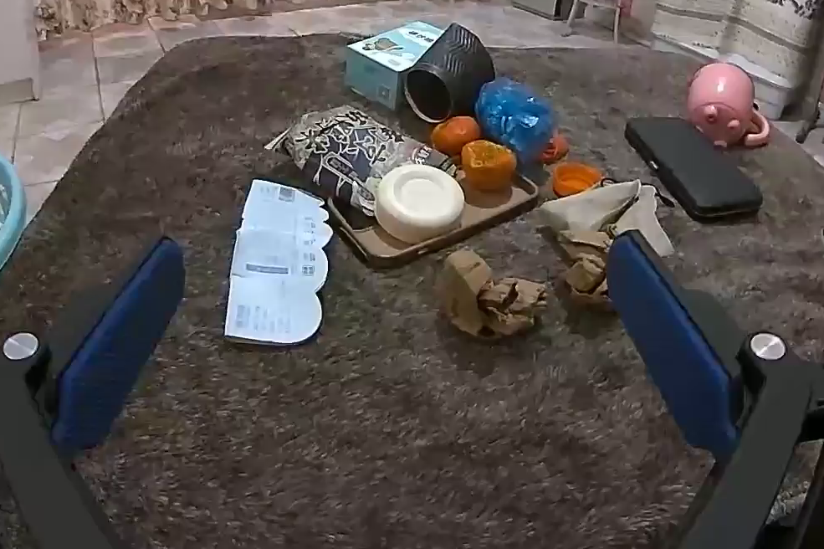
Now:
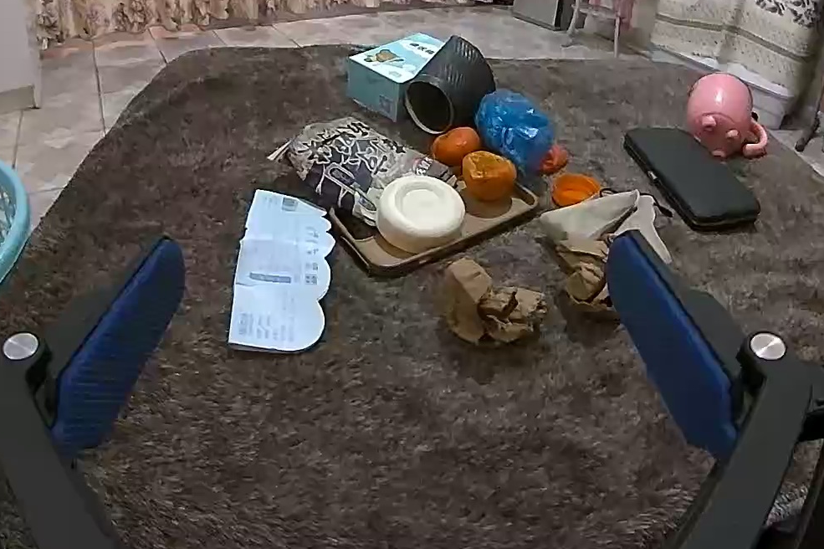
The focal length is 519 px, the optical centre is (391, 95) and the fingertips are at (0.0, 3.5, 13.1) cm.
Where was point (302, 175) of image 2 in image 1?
[300, 164]
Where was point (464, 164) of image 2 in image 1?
[464, 153]
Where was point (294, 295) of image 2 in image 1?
[291, 286]
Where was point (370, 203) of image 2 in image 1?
[368, 193]
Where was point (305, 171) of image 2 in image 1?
[303, 160]
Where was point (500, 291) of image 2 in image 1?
[500, 282]
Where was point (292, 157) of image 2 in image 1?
[289, 147]
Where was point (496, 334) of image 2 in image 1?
[496, 326]
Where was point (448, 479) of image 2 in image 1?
[447, 474]
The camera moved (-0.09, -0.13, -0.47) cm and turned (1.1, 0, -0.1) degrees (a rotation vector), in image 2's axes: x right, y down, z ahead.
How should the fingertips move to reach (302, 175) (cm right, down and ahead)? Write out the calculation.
Match in image 1: (300, 164)
Lens distortion: small
Corrected for the turn = (300, 164) rotated by (-1.1, 0, 0.1) degrees = (300, 174)
Parallax in x = 300 - 302 = -2 px, too small to triangulate
Estimated depth ≈ 36.8 cm
Right of the camera ≈ -6.4 cm
Down from the camera ≈ 5.8 cm
Offset = (right, down, depth) - fingertips = (-6.4, 5.8, 36.8) - (0.0, 3.5, 13.1) = (-6.4, 2.3, 23.7) cm
Between the fingers? no
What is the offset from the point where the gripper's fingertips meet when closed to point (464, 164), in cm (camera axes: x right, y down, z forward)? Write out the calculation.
Match in image 1: (464, 153)
Lens distortion: small
Corrected for the turn = (464, 153) rotated by (-1.1, 0, 0.1) degrees = (464, 163)
Parallax in y = 163 - 164 = -1 px, too small to triangulate
Estimated depth ≈ 38.5 cm
Right of the camera = (x - centre x) * depth / focal length = (464 - 391) * 38.5 / 519 = 5.4 cm
Down from the camera = (y - centre y) * depth / focal length = (164 - 95) * 38.5 / 519 = 5.1 cm
Offset = (right, down, depth) - fingertips = (5.4, 5.1, 38.5) - (0.0, 3.5, 13.1) = (5.4, 1.6, 25.4) cm
Between the fingers? no
